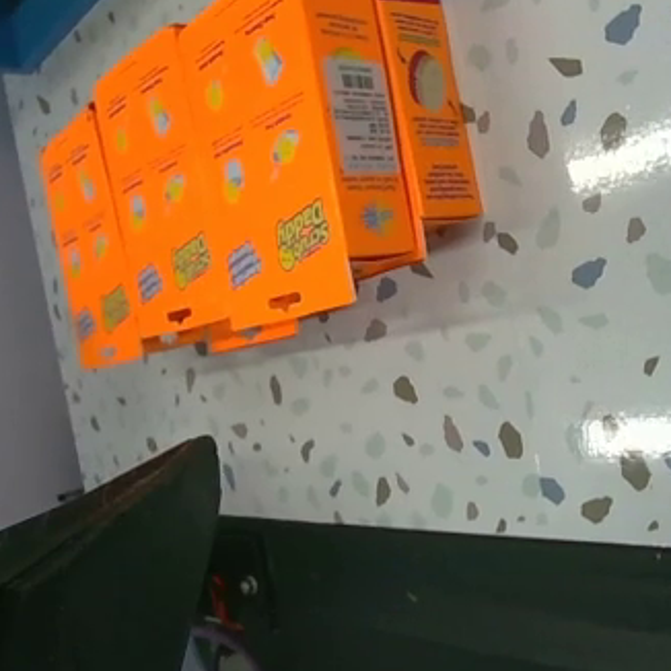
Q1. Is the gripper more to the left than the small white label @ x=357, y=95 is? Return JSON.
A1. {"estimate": false}

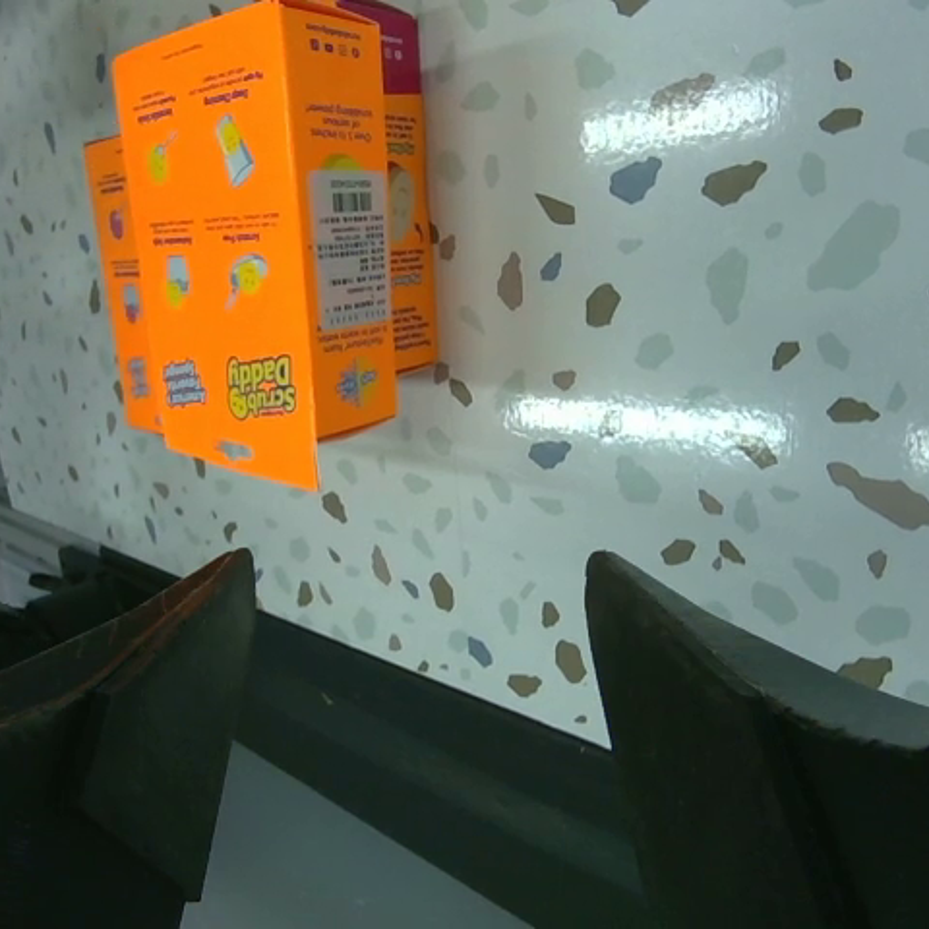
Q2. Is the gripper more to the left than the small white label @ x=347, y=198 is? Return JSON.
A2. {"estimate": false}

